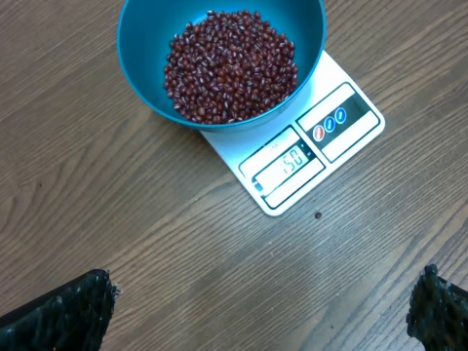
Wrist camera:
the blue bowl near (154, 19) left or right of hand:
left
fingers-to-blue bowl vertical offset, tool frame:
up: 0.08 m
the display near (291, 161) side relative to gripper (left/right):
right
tool tip to the display near (291, 161) along axis:
0.21 m
TCP to the blue bowl along tool axis:
0.25 m
